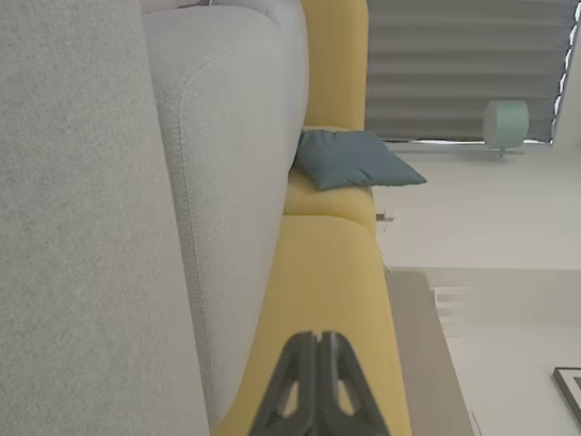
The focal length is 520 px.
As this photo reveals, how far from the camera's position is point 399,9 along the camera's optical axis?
11.748ft

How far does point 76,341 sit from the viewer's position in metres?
0.254

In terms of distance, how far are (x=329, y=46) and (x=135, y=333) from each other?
2659 mm

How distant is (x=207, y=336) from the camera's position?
71.6cm

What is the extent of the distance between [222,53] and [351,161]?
124.0cm

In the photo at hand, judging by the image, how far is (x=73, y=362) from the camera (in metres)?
0.248

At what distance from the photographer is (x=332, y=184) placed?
1965 mm

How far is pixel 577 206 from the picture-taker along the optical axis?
2.731m

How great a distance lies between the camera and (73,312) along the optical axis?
0.252m

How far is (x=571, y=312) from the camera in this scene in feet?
7.013

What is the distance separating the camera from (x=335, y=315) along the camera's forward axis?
120.8cm

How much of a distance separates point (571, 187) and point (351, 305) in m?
2.310

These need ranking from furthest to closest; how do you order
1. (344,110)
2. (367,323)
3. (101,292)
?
(344,110) > (367,323) > (101,292)

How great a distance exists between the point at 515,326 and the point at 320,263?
119.2cm

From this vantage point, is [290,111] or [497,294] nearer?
[290,111]

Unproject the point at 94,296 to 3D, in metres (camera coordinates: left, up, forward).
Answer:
(0.103, -0.042, 0.275)

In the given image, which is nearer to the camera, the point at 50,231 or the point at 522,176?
the point at 50,231

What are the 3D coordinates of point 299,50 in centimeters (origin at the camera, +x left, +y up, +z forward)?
(-3.6, 63.1, 212.1)

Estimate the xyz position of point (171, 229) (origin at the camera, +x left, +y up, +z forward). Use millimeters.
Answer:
(99, -11, 446)

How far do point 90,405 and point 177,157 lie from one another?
0.397 meters

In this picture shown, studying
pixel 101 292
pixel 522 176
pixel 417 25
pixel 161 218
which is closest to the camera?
pixel 101 292

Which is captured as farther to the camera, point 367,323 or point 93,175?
point 367,323

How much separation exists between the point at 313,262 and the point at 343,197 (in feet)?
1.710
